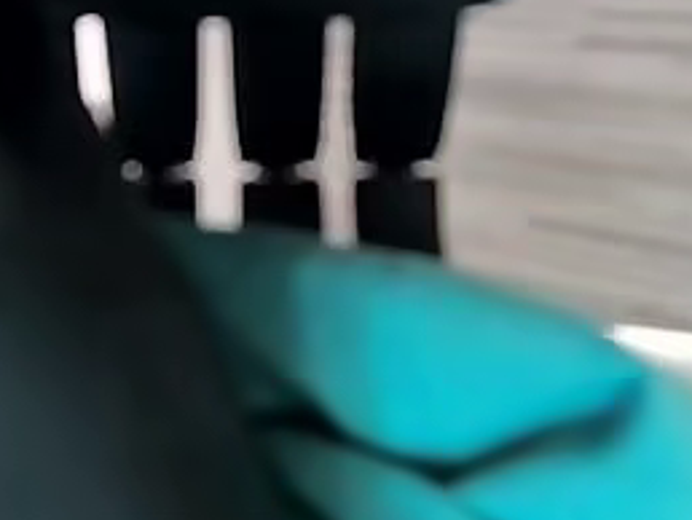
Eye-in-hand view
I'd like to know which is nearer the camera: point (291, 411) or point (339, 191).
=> Point (291, 411) is nearer.
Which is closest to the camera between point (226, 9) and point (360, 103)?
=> Point (226, 9) is closest.
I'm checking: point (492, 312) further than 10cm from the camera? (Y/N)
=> N
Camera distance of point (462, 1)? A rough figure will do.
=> Estimated at 7cm.
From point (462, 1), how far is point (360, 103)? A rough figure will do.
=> Close to 4cm.
